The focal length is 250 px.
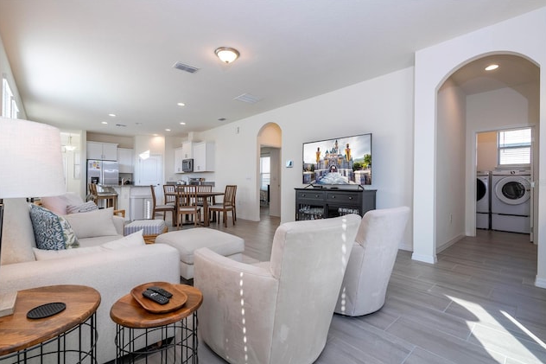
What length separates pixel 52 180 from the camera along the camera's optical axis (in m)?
0.91

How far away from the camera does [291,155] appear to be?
5.48 m

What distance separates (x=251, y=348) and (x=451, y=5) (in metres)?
3.32

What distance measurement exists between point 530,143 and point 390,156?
311cm

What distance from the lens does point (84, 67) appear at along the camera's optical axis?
372 centimetres

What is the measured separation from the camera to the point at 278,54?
3.33 m

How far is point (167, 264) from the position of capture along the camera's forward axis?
1.49 m

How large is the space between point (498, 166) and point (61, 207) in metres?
8.05

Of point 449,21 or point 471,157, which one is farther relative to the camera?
point 471,157

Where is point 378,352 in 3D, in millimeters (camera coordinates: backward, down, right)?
(-1556, 1056, 657)

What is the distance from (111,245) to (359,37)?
3.20 meters

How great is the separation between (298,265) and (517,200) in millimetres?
6313

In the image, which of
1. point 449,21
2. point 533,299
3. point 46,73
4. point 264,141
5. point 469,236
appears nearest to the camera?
point 533,299

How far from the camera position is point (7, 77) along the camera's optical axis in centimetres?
349

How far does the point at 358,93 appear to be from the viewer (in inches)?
171

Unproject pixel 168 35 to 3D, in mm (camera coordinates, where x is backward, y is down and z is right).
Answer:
(-2869, -1675, -1186)

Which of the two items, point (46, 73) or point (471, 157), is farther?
point (471, 157)

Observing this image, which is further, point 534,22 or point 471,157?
point 471,157

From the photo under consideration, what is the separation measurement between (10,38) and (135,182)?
6.83 meters

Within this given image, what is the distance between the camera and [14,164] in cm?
81

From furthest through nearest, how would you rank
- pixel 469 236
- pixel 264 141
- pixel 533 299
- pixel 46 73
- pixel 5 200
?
pixel 264 141 > pixel 469 236 > pixel 46 73 > pixel 533 299 > pixel 5 200

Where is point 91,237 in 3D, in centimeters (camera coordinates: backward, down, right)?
(-273, 60, -197)

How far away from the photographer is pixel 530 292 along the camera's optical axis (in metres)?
2.39
